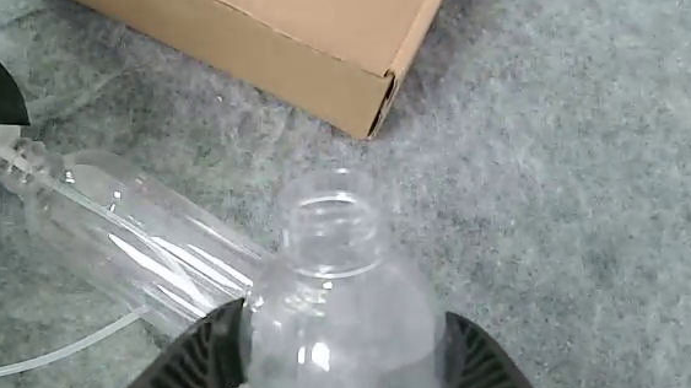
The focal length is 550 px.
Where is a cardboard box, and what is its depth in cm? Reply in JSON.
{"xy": [319, 22], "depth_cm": 24.1}
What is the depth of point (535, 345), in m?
0.226
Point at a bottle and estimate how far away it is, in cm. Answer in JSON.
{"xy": [152, 252], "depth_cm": 20.7}
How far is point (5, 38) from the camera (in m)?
0.227
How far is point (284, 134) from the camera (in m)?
0.231
